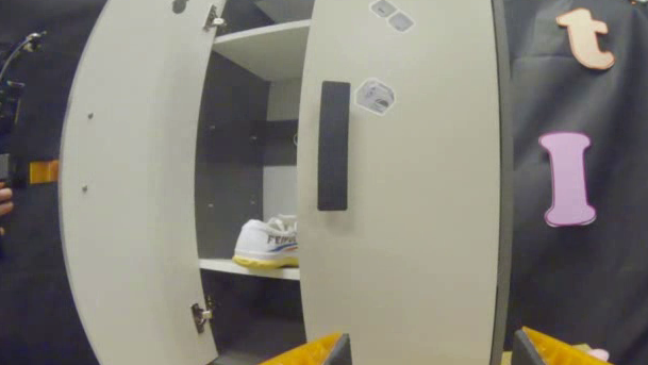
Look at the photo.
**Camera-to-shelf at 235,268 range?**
51.6 centimetres, roughly.

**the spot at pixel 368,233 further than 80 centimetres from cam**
nope

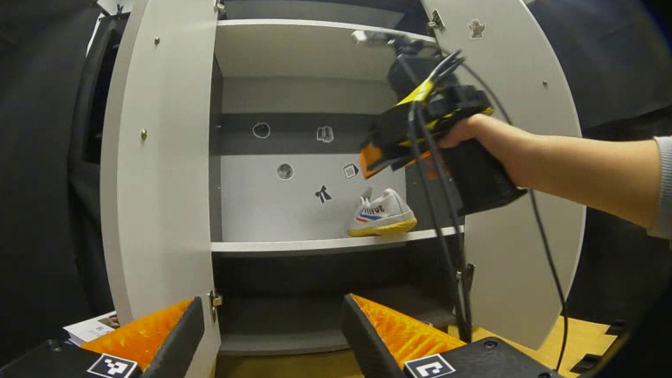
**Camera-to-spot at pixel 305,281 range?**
64.9 centimetres, roughly.

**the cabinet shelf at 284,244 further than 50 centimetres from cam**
nope

